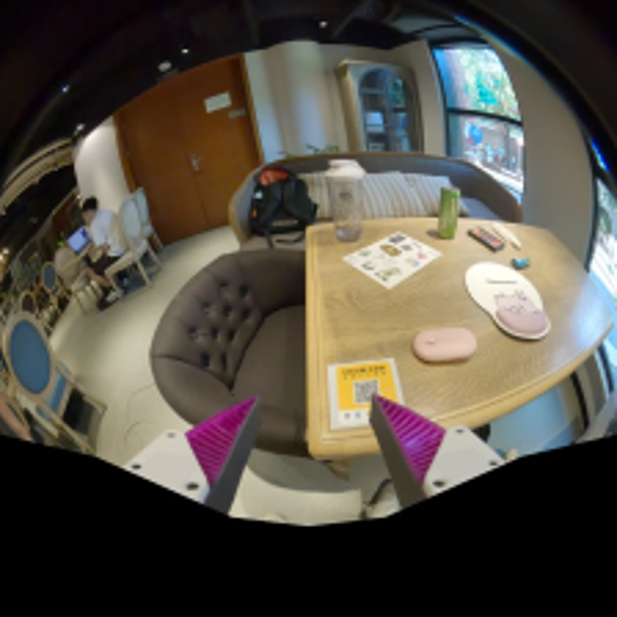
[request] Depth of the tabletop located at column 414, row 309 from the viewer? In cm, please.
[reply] 41 centimetres.
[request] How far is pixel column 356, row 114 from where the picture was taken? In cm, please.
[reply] 193 centimetres.
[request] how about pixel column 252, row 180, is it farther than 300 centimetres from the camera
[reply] No.
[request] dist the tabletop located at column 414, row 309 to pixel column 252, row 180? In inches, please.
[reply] 55 inches.
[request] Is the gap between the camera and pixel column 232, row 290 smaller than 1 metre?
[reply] Yes.
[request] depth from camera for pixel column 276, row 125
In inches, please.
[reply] 90 inches.
